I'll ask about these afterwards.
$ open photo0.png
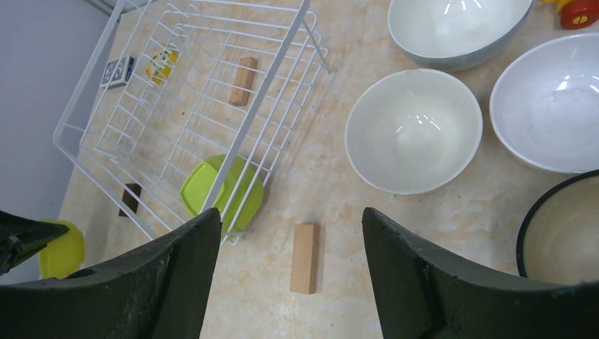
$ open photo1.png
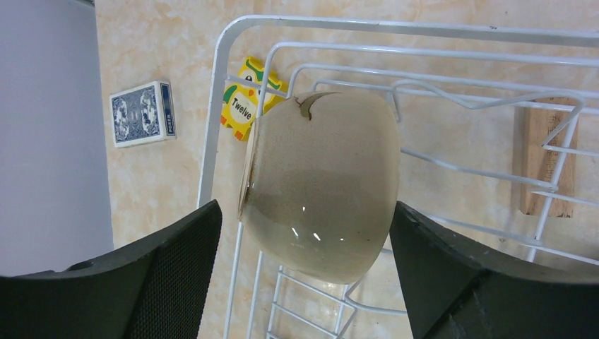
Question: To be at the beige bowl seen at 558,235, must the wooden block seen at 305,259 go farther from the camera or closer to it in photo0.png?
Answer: closer

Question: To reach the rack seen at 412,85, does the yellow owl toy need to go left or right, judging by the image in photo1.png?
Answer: right

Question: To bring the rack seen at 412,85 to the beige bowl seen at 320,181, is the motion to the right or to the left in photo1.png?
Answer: left

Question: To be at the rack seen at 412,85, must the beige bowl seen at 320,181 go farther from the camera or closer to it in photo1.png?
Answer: farther

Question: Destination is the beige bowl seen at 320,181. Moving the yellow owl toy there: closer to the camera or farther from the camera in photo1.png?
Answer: closer

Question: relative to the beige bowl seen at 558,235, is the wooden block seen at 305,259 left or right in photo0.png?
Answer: left

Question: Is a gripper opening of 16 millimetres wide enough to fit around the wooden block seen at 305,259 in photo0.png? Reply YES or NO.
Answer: NO

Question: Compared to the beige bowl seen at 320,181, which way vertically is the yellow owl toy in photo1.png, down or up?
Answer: up

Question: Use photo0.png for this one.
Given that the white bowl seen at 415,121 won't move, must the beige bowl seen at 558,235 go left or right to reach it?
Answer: left

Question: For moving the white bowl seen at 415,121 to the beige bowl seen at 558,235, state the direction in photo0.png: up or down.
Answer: down

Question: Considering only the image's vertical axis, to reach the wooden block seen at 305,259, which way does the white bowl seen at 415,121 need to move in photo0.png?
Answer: down

